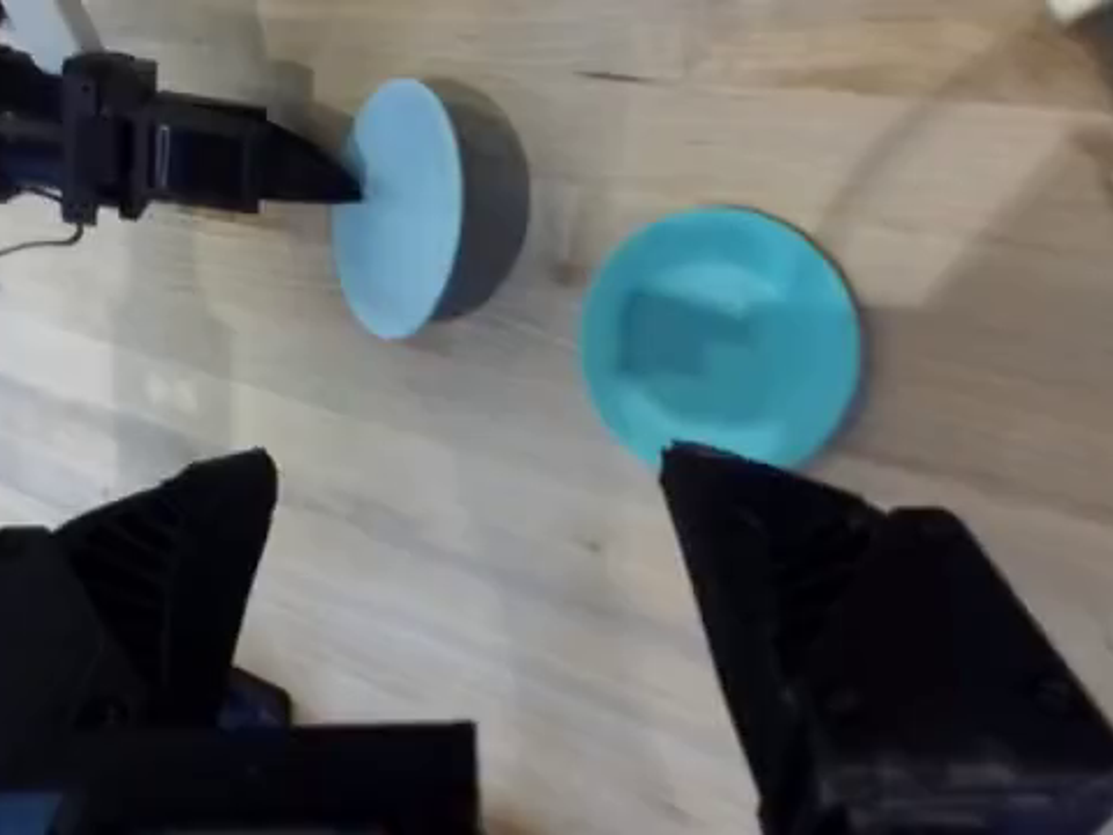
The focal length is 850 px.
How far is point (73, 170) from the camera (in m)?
0.343
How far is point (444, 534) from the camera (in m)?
0.452
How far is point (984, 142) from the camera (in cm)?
29.9
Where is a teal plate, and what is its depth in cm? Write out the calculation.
Pixel: (722, 346)
Edges: (580, 334), (861, 339)
Span in the image = √((861 − 580)² + (339 − 334)²) = 281 px
Real span ≈ 11.4 cm
Distance from the camera = focal length × real span / span in the image = 850 × 11.4 / 281 = 34.5 cm
